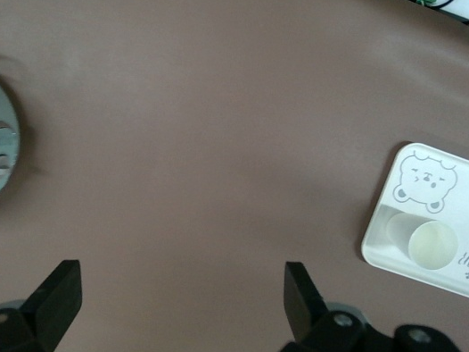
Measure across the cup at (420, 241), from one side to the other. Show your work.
True size ≈ 6.7 cm
Edges: (415, 262), (427, 218)
Apparent size = √((427 − 415)² + (262 − 218)²) = 46 px
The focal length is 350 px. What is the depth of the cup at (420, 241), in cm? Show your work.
Distance from the camera = focal length × true size ÷ apparent size = 350 × 6.7 ÷ 46 = 51.0 cm
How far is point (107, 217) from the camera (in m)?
0.580
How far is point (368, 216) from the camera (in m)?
0.589
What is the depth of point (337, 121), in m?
0.574
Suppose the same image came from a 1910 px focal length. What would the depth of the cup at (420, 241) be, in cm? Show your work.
Distance from the camera = focal length × true size ÷ apparent size = 1910 × 6.7 ÷ 46 = 278.2 cm
